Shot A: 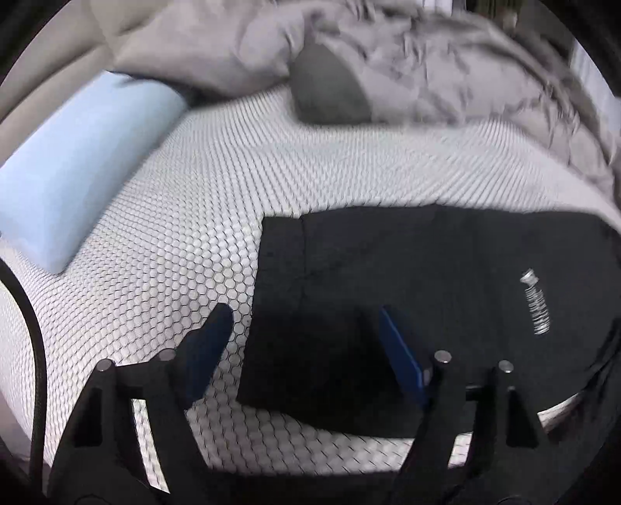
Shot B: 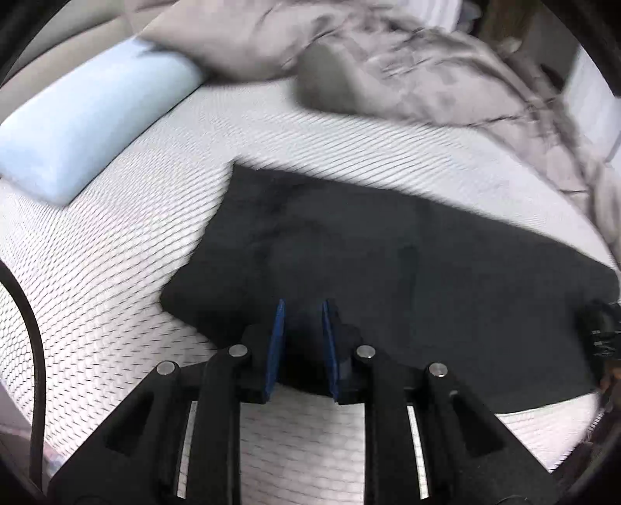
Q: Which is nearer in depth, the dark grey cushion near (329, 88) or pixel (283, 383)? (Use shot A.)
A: pixel (283, 383)
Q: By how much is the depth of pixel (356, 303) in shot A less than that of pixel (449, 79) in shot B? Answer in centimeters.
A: 22.2
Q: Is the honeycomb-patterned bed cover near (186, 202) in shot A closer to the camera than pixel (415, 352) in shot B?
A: No.
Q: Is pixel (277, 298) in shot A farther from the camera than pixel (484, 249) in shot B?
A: No.
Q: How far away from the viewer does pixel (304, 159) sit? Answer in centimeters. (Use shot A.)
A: 27.0
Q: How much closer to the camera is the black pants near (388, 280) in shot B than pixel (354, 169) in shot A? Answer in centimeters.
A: 5.9
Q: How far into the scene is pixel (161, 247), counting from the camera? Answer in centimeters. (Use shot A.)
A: 20.8
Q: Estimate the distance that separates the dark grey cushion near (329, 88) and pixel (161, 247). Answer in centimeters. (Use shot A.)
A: 27.9
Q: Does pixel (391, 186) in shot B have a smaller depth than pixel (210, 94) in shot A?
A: Yes.
